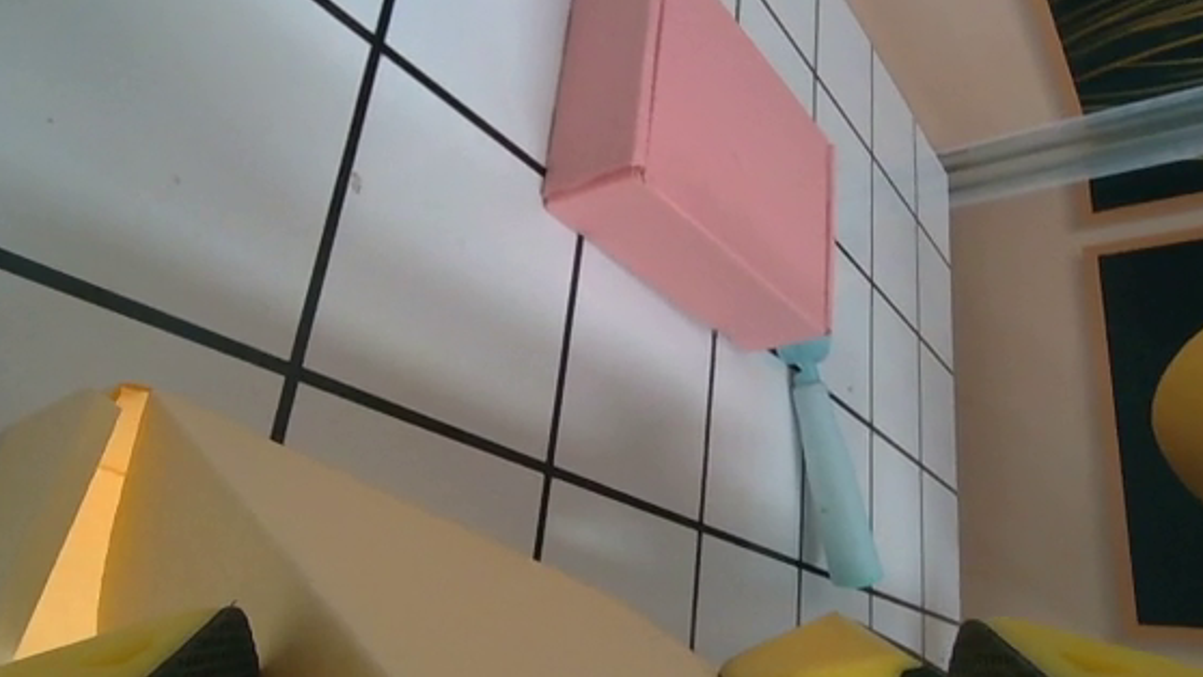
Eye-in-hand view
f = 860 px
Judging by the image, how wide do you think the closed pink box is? 16.6cm
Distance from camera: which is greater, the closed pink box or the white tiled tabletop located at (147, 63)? the closed pink box
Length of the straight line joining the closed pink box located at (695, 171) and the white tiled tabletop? 17.5cm
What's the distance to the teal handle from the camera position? 42.6cm
